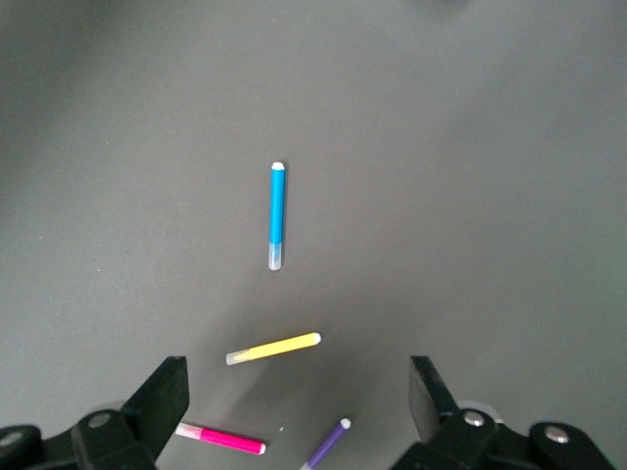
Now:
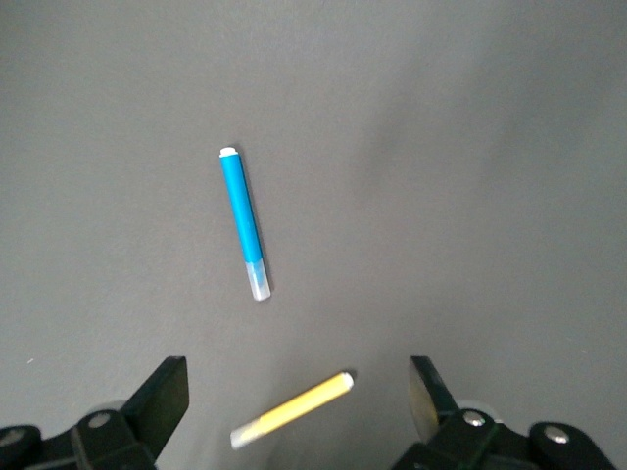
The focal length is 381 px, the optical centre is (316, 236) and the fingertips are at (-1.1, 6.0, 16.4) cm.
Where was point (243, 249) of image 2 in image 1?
[270, 233]
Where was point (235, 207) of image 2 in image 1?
[273, 204]
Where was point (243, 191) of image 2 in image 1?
[281, 195]
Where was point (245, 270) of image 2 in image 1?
[267, 247]
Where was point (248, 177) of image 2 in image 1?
[287, 186]
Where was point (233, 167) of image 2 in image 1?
[279, 178]
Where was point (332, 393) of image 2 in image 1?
[304, 344]
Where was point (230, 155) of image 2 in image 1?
[278, 169]
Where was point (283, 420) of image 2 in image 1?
[266, 354]
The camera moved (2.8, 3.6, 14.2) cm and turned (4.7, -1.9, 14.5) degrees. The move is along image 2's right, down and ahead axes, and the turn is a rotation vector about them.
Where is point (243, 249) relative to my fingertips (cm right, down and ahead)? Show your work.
In image 1: (270, 233)
Lens distortion: small
With the camera's turn undone = (270, 233) rotated by (-4.7, 1.9, -14.5) degrees = (287, 274)
Parallax in x = 287 − 243 = 44 px
Pixels from centre = 287 − 316 = -29 px
Depth = (focal length × move right − pixels from centre × move ahead) / parallax = (381 × 2.8 − (-29) × 14.2) / 44 = (1066.8 − (-411.8)) / 44 = 1478.6 / 44 = 33.6 cm
Right of the camera = (x − centre x) × depth / focal length = (243 − 316) × 33.6 / 381 = -6.4 cm
Down from the camera = (y − centre y) × depth / focal length = (249 − 236) × 33.6 / 381 = 1.1 cm
From the fingertips = (right, down, depth) − fingertips = (-6.4, 1.1, 33.6) − (-1.1, 6.0, 16.4) = (-5.3, -4.9, 17.2) cm
Would closing now pinch that exact spot? no
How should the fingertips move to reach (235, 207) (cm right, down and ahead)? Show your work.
In image 1: (273, 204)
Lens distortion: small
With the camera's turn undone = (273, 204) rotated by (-4.7, 1.9, -14.5) degrees = (283, 245)
Parallax in x = 283 − 235 = 48 px
Pixels from centre = 283 − 316 = -33 px
Depth = (focal length × move right − pixels from centre × move ahead) / parallax = (381 × 2.8 − (-33) × 14.2) / 48 = (1066.8 − (-468.6)) / 48 = 1535.4 / 48 = 32.0 cm
Right of the camera = (x − centre x) × depth / focal length = (235 − 316) × 32.0 / 381 = -6.8 cm
Down from the camera = (y − centre y) × depth / focal length = (207 − 236) × 32.0 / 381 = -2.4 cm
From the fingertips = (right, down, depth) − fingertips = (-6.8, -2.4, 32.0) − (-1.1, 6.0, 16.4) = (-5.7, -8.4, 15.6) cm
Would closing now pinch that exact spot? no
